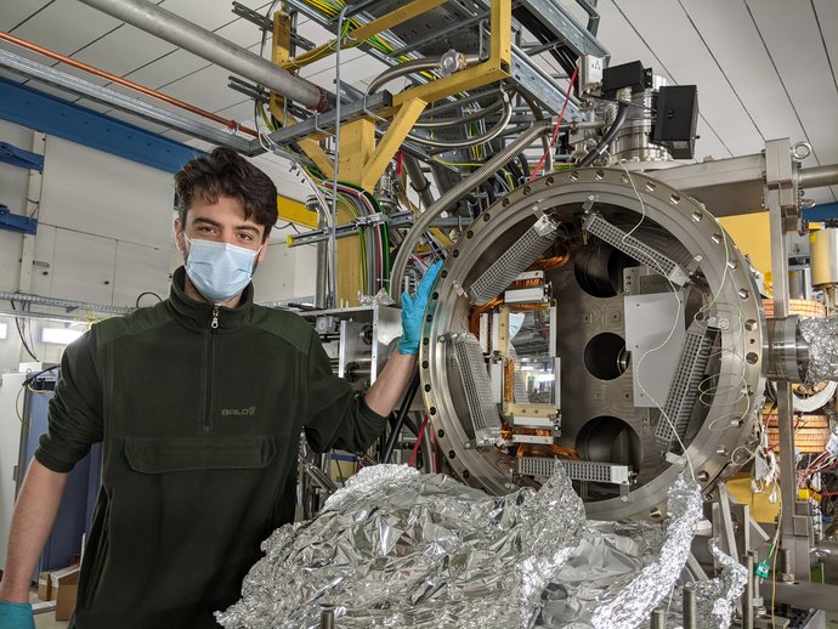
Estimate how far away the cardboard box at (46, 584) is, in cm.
338.1
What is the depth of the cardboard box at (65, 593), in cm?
323.8
